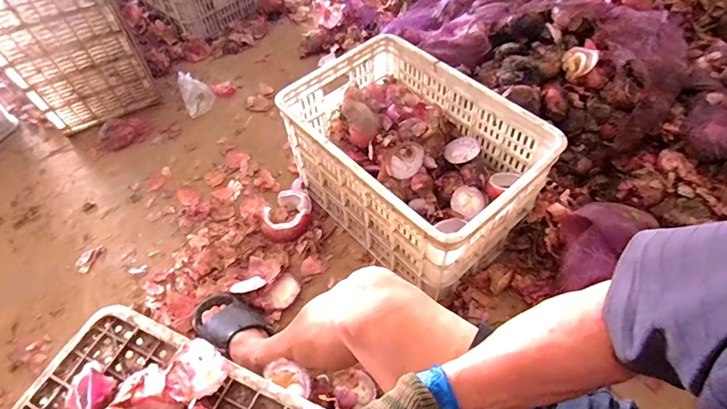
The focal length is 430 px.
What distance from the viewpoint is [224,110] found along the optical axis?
4.385ft

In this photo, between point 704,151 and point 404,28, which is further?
point 404,28

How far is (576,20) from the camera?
1.06 metres

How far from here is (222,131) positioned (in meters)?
1.29

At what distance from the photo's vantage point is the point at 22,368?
90.2 cm

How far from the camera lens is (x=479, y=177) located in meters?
0.93

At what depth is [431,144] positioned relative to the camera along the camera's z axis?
965 millimetres

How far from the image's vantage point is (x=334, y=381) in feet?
2.76

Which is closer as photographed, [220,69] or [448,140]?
[448,140]

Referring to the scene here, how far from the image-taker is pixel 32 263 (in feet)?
3.51

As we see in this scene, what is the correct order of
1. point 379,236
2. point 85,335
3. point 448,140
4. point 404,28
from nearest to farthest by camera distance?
point 85,335
point 379,236
point 448,140
point 404,28

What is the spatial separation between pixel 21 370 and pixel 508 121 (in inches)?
45.29

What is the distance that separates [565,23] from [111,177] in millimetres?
1281

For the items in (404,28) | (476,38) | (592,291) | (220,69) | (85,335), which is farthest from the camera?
(220,69)

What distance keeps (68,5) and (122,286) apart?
2.213 feet

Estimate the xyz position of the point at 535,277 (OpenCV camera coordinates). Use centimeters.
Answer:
(37.0, 15.7, 92.4)

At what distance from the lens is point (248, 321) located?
2.824ft

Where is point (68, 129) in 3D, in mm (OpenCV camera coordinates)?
(-872, -222, 1266)

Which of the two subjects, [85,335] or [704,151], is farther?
[704,151]

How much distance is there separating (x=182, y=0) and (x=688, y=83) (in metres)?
1.50

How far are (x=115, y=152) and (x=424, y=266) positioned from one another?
0.98 meters

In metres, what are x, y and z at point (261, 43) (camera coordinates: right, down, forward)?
(-0.368, -0.577, 1.543)

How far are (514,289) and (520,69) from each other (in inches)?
20.63
